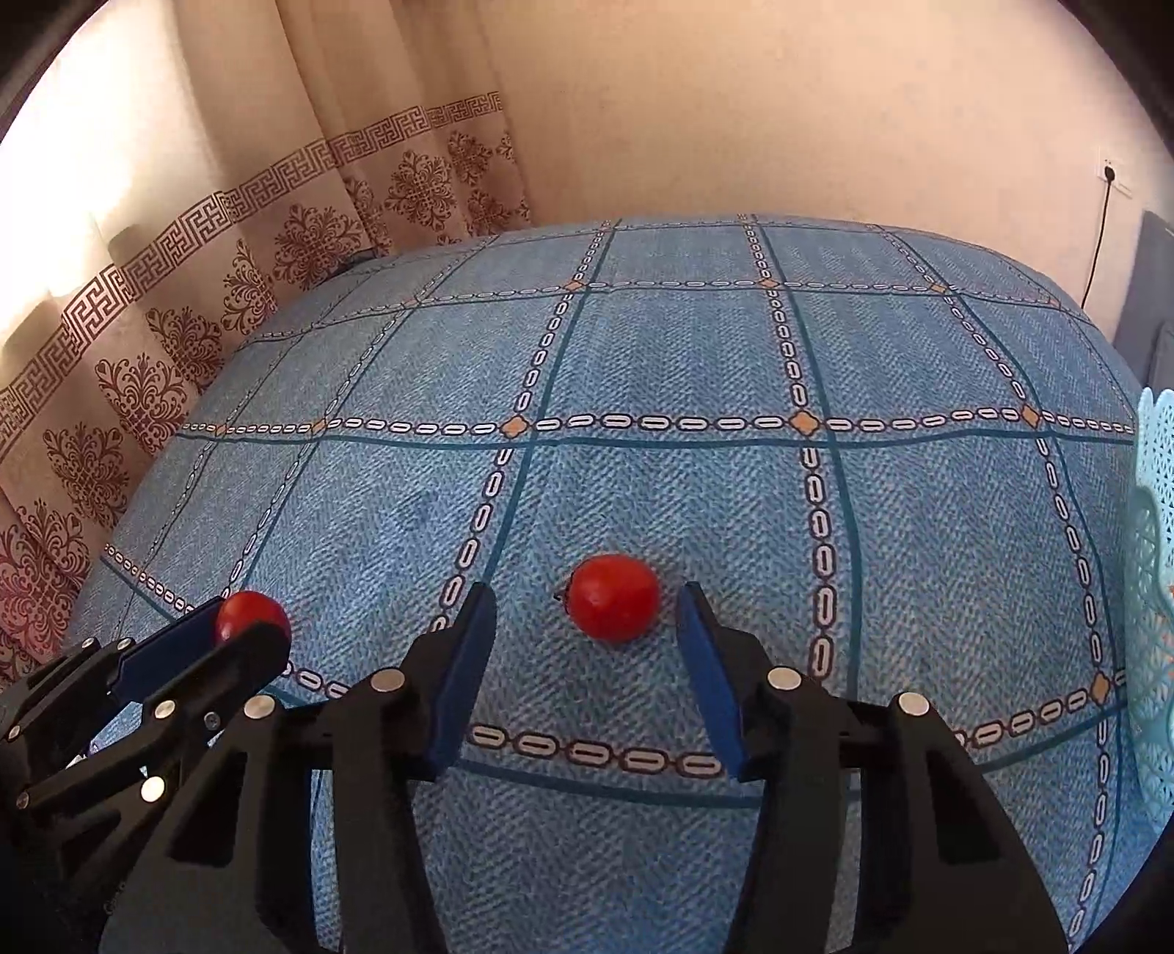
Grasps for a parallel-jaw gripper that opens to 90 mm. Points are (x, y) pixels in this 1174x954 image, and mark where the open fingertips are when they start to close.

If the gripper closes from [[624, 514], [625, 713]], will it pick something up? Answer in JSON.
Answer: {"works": true}

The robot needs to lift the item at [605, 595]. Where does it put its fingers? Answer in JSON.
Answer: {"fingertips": [[541, 632], [692, 578]]}

